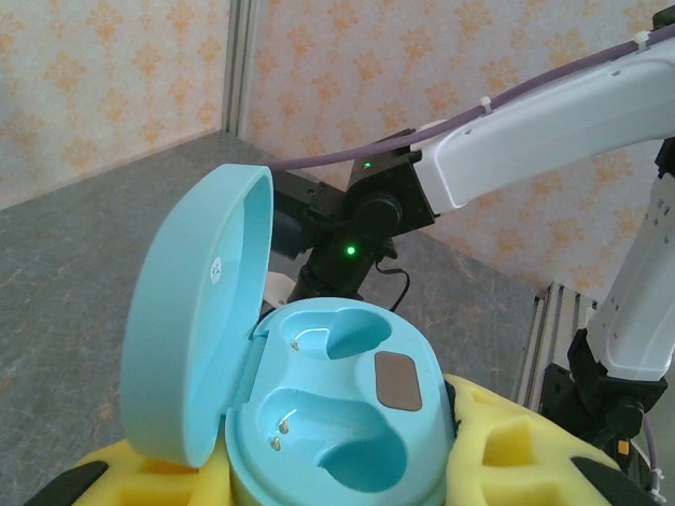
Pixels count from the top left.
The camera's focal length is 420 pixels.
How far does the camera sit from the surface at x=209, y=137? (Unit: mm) I'd estimate 865 mm.
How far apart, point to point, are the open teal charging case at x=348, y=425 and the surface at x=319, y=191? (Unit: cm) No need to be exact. Just about 31 cm.
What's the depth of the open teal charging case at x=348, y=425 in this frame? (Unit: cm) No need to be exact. I'd estimate 7 cm.
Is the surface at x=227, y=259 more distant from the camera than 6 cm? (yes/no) yes
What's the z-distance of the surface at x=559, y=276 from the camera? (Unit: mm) 757 mm.
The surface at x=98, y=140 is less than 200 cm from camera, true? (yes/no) yes
